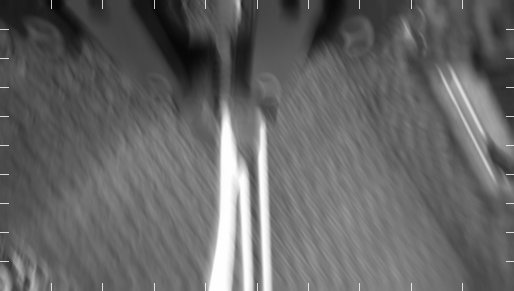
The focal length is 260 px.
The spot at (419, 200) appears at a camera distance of 0.21 m.
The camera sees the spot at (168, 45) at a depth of 0.06 m.
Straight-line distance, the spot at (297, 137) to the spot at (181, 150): 0.08 m.
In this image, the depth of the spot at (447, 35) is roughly 0.11 m.
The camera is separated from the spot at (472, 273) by 0.22 m.
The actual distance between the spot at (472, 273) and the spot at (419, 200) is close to 0.08 m.
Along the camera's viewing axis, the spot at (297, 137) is 0.19 m out.
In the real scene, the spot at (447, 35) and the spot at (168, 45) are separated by 0.11 m, point to point.
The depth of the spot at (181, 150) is 0.18 m.
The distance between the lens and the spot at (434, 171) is 0.17 m.
